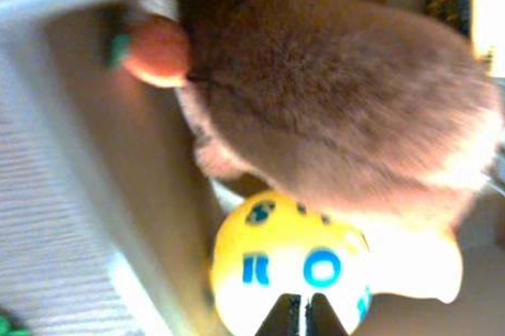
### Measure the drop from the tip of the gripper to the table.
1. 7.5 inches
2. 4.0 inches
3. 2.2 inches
2

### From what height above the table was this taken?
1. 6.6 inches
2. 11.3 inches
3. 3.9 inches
1

